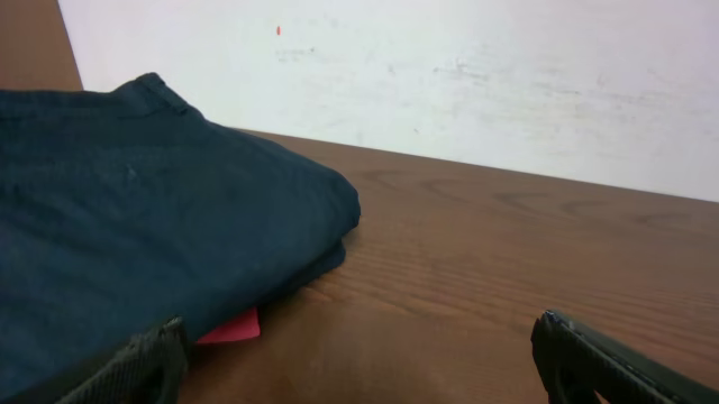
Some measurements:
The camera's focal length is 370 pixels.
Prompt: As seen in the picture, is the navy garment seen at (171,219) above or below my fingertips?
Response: Above

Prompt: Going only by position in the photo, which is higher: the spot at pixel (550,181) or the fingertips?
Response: The spot at pixel (550,181)

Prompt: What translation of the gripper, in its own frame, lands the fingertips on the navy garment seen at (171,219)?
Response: Left 109 mm, down 28 mm and forward 112 mm

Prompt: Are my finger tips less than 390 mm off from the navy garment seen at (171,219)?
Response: Yep

